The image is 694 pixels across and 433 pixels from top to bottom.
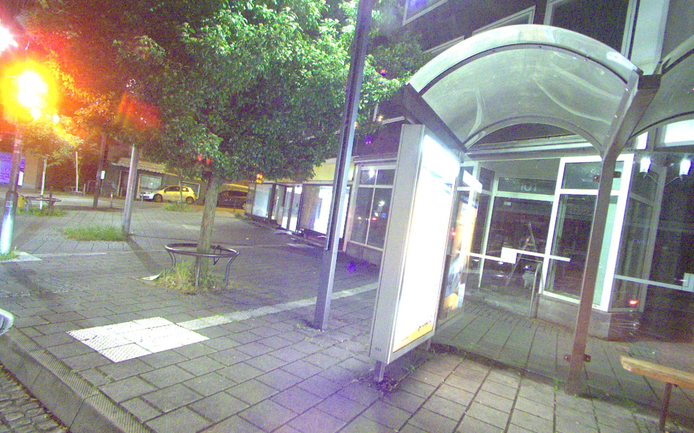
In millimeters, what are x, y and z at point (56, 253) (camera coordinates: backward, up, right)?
(-7270, -533, -5951)

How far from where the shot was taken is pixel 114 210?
18.0 meters

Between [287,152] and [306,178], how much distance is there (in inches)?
21.5

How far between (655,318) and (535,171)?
3554 millimetres

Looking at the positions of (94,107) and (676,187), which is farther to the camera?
(676,187)

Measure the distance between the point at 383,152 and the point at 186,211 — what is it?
1530cm

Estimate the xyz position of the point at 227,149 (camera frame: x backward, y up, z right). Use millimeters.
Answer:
(-5697, 1180, -1930)

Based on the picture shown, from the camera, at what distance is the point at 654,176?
258 inches

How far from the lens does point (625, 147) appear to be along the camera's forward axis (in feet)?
9.80

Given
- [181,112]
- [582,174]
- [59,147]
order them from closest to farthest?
[181,112], [582,174], [59,147]

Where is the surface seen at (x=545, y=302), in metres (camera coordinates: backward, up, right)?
(-6.67, -1.38, 3.67)

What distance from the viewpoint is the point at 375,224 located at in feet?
43.2

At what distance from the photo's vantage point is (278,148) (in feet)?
20.3

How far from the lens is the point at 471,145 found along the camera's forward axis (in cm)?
444

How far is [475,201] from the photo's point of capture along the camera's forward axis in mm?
8417

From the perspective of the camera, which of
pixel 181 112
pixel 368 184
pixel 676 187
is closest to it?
pixel 181 112

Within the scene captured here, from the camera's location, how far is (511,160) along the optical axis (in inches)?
302

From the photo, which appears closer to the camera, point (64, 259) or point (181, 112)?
point (181, 112)

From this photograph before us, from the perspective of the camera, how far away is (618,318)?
5969mm

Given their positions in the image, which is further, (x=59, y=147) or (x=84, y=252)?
(x=59, y=147)

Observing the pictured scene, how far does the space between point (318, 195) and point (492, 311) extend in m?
10.5

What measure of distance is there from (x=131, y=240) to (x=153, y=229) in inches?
118

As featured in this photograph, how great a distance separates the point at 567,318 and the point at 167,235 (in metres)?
11.4
